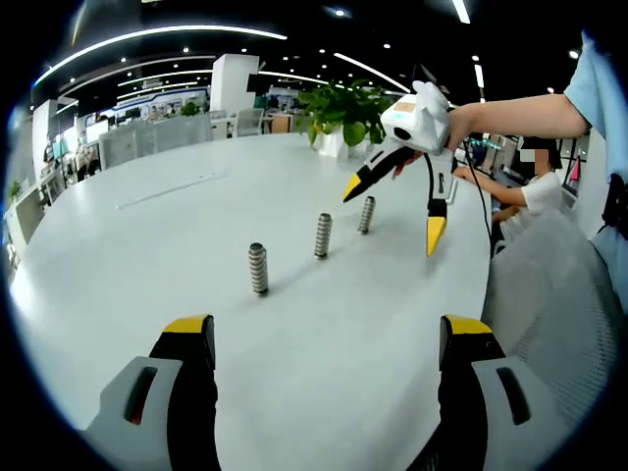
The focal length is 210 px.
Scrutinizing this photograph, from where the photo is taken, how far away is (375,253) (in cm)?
27.0

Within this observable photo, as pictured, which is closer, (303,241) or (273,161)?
(303,241)

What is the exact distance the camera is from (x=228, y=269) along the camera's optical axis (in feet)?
0.705

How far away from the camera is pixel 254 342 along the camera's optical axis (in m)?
0.148

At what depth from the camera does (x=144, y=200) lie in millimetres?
324

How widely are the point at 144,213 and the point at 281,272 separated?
1.004 ft

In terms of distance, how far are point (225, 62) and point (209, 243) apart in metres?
5.683

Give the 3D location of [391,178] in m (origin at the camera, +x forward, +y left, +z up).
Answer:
(0.591, -0.207, 0.154)

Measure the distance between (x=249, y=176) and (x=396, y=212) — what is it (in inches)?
13.68

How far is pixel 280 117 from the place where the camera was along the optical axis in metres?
4.003

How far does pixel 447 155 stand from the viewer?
0.693ft

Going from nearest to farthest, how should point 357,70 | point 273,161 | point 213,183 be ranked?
point 213,183, point 273,161, point 357,70

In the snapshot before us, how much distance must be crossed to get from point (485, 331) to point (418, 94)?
0.230 meters

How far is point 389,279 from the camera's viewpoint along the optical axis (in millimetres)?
231

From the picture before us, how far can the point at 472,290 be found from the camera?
21.8cm

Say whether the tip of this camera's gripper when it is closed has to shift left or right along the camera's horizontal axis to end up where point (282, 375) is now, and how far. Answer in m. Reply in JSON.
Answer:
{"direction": "left", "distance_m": 0.034}

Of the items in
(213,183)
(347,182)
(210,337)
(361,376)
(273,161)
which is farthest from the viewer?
(273,161)

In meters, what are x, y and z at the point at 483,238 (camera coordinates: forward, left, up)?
(0.343, -0.340, -0.021)

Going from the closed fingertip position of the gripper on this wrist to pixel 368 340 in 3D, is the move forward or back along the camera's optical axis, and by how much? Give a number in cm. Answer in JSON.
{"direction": "forward", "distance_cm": 4.6}

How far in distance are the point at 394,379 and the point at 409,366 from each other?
0.019 meters

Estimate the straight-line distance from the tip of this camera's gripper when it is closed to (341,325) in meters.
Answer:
0.067

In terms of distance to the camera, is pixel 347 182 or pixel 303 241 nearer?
pixel 303 241

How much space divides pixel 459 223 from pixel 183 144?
3.821 ft

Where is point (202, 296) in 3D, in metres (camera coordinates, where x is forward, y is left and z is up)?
(0.176, 0.121, -0.068)

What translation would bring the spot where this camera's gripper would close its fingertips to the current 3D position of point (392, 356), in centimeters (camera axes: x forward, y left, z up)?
(3.2, -5.7, -5.1)

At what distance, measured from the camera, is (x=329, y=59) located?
173.13 inches

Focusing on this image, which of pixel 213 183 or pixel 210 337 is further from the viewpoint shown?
pixel 213 183
